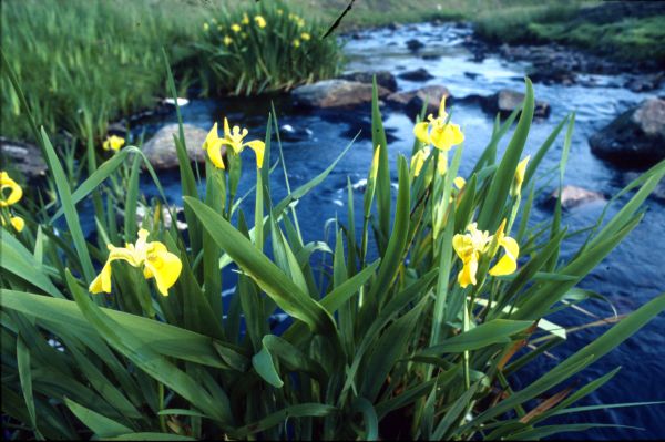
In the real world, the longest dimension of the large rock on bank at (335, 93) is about 589 mm.
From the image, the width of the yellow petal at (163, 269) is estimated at 42 mm.
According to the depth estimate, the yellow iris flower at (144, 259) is 719 mm from the camera.
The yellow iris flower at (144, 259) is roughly 84 mm across.
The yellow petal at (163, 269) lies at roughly 711 mm from the camera.
